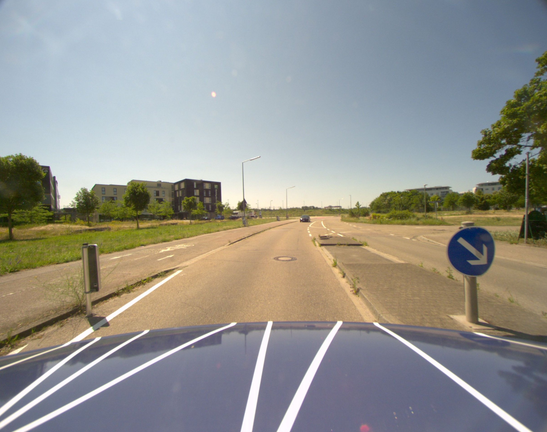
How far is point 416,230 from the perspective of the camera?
1982cm

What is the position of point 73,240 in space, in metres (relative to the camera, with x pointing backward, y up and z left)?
(-14.51, -1.79, 14.33)

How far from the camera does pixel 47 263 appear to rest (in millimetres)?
6501

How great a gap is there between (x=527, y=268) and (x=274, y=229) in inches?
725

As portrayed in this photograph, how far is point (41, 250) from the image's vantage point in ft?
32.6

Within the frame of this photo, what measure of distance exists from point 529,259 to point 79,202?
48.9 metres

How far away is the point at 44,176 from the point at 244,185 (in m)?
18.3

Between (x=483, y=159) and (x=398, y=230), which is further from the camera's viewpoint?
(x=398, y=230)

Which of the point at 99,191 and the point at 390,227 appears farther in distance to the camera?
the point at 99,191

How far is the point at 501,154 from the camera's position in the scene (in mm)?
13317

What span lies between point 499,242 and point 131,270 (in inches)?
570

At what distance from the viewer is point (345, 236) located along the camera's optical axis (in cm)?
1522

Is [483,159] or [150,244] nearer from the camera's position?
[150,244]

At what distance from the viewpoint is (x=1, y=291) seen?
14.8 feet

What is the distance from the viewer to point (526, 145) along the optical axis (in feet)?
39.9

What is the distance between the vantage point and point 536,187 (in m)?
11.9

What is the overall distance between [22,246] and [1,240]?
8923mm

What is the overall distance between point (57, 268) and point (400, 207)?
36911 mm

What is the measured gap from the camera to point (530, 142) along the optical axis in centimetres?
1203

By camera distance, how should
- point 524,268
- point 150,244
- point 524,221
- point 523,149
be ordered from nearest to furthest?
point 524,268
point 524,221
point 150,244
point 523,149

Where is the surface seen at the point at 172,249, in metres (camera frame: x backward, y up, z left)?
(-9.80, -1.63, 4.87)

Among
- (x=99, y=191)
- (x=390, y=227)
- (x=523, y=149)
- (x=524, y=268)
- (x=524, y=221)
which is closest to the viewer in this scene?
(x=524, y=268)

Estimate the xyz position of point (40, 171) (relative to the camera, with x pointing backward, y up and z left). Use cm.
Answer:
(-1719, 379, 1972)
